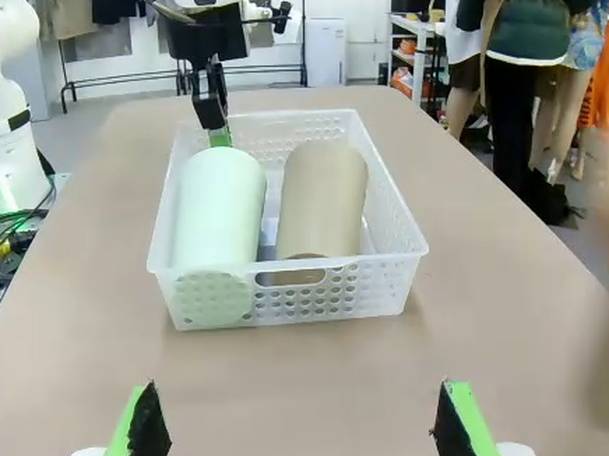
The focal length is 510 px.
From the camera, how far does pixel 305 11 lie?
372.5 cm

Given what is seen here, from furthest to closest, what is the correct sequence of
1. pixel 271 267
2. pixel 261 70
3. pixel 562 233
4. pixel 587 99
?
pixel 261 70
pixel 587 99
pixel 562 233
pixel 271 267

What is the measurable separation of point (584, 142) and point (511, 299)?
253.5cm

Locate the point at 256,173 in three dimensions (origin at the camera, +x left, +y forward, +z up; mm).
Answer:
(44, 465, 50)

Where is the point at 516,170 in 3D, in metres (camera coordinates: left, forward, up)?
(-0.877, 1.981, 0.242)

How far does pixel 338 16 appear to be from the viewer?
3.779m

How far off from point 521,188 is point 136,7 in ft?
9.876

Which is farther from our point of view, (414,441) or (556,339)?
(556,339)

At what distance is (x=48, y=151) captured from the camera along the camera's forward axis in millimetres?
2951

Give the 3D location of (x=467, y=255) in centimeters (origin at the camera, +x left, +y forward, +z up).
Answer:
(-16.4, 49.6, -2.7)

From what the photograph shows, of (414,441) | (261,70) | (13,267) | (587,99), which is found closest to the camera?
(414,441)

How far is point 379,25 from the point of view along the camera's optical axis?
12.638 feet

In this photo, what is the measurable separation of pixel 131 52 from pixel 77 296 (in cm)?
375.0

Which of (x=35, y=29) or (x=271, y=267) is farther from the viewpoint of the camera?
(x=35, y=29)

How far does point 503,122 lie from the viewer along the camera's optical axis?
74.37 inches

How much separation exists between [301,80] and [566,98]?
7.885 ft

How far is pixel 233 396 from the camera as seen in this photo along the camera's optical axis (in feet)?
1.137

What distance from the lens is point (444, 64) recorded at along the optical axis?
8.932 ft

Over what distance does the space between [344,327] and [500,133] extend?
176.8 centimetres

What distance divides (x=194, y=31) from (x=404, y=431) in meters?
0.409

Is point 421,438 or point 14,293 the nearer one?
point 421,438

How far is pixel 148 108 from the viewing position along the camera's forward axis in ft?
3.063

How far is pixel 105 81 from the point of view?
3773mm
